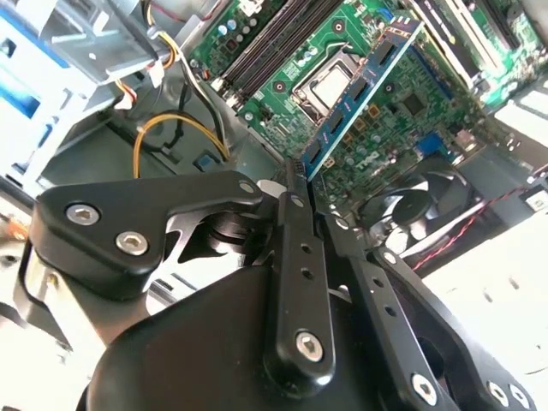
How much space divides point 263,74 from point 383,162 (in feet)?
0.511

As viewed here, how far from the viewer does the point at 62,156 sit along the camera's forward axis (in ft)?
0.904

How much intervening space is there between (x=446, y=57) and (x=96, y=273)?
0.880ft

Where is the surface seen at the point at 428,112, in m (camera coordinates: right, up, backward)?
(0.155, 0.090, -0.336)

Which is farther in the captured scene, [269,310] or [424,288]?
[424,288]

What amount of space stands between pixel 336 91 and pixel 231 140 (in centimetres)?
12.2

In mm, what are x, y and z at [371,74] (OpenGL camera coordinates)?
(43, 57, -149)

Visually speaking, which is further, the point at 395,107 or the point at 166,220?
the point at 395,107

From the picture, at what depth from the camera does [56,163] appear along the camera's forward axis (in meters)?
0.265

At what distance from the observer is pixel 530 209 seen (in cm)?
21.8

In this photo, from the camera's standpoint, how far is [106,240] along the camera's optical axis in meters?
0.072

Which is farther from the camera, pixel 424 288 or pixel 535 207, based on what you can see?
pixel 535 207

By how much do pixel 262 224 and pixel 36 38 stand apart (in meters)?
0.172

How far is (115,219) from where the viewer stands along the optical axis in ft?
0.257

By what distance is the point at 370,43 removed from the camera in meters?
0.308

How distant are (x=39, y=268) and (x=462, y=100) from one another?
12.66 inches

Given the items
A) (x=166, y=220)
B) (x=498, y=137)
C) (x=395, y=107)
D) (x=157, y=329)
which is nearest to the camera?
(x=157, y=329)

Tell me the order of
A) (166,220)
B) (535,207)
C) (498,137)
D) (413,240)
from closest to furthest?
1. (166,220)
2. (535,207)
3. (413,240)
4. (498,137)

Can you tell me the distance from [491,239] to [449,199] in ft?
0.145

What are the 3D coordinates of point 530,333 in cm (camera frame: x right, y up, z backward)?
(38.7, -19.7, -50.4)

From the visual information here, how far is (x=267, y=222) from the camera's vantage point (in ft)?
0.387

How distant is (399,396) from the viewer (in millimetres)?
63

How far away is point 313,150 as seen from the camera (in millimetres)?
166
